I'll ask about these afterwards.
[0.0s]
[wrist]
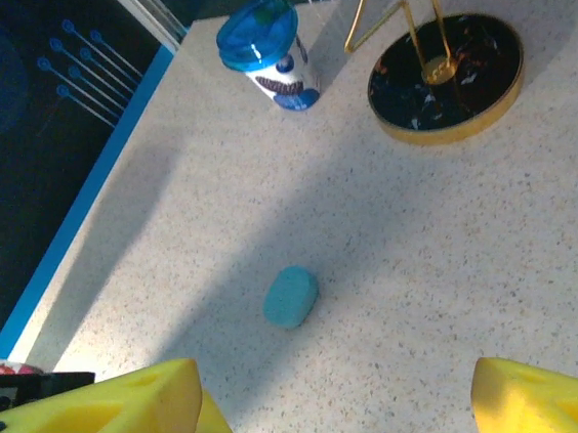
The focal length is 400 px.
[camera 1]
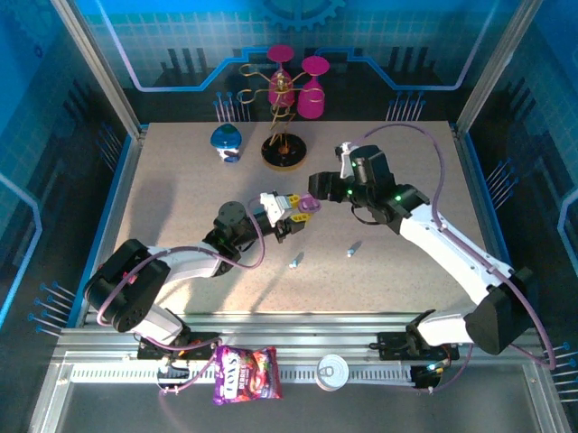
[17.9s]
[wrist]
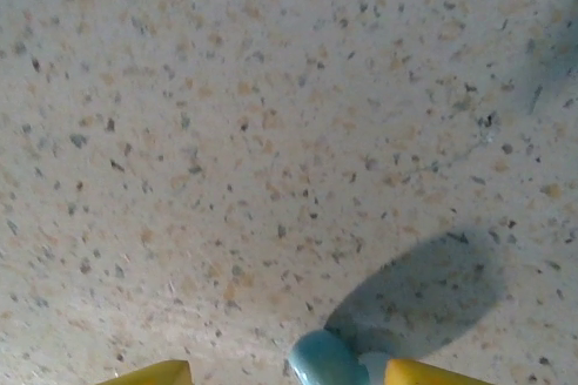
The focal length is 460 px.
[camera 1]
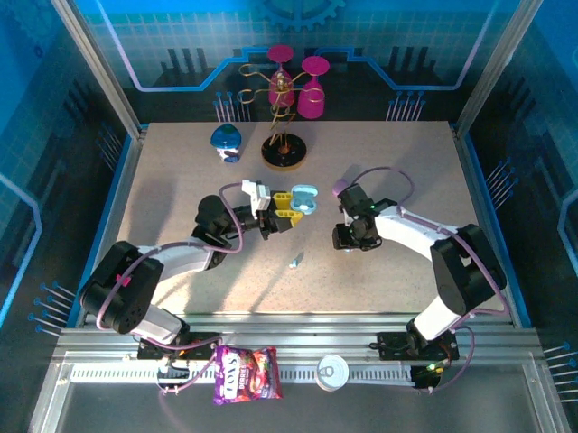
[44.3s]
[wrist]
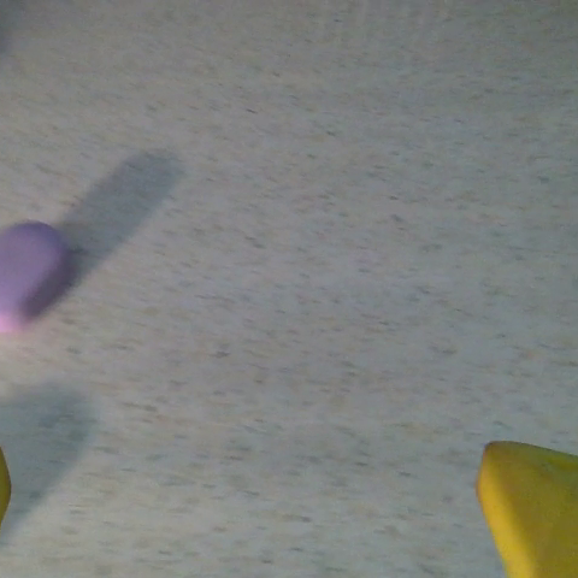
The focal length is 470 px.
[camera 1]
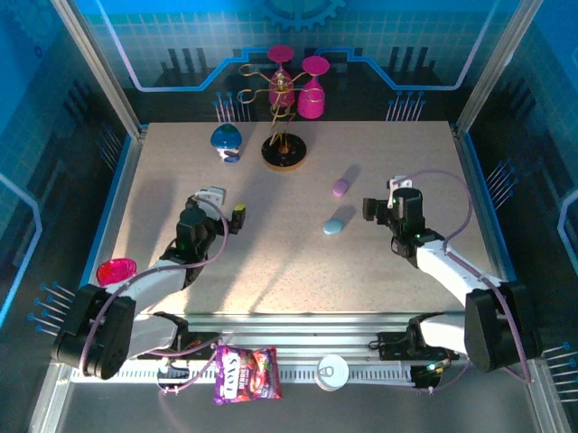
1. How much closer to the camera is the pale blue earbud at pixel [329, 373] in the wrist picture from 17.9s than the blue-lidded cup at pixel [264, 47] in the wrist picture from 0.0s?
30.7cm
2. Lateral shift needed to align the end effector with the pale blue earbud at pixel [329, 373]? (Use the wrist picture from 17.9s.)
Right: 1.0cm
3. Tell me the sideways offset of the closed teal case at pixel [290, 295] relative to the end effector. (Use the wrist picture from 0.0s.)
Left: 3.8cm
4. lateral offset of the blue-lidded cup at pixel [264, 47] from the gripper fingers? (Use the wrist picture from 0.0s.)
Left: 7.0cm
